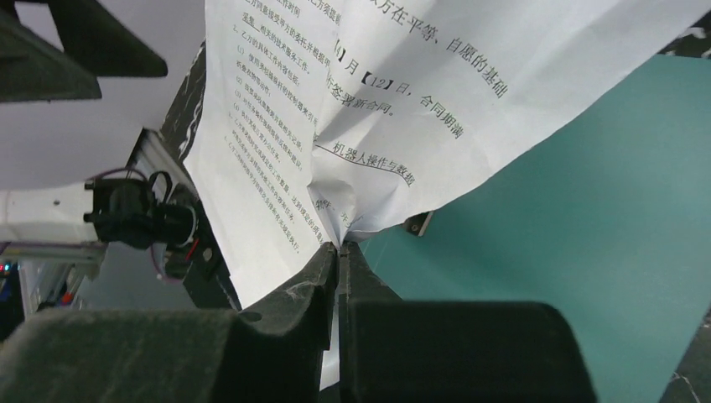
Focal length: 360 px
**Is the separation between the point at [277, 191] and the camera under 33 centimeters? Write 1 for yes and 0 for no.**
1

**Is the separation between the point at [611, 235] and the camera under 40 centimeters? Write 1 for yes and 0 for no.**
1

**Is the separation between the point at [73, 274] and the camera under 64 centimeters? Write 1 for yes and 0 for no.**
0

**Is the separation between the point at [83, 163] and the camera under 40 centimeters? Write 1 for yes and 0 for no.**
0

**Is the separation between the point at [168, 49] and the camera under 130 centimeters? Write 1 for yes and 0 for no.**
1

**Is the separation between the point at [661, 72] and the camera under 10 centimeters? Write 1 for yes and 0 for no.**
0

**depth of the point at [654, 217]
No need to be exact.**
25 centimeters from the camera.

